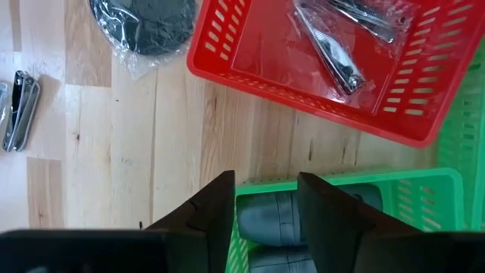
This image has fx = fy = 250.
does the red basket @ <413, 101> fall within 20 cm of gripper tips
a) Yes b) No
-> a
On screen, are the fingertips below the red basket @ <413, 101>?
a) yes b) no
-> a
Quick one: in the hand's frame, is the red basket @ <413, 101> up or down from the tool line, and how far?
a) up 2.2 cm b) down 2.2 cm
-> a
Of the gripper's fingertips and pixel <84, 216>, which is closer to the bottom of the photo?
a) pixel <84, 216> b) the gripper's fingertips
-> a
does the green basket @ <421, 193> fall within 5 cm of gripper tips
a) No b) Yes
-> a
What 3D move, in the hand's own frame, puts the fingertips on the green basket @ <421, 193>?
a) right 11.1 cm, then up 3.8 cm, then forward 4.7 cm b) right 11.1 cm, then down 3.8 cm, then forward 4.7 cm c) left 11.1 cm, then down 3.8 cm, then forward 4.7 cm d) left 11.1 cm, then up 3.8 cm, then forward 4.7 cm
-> b
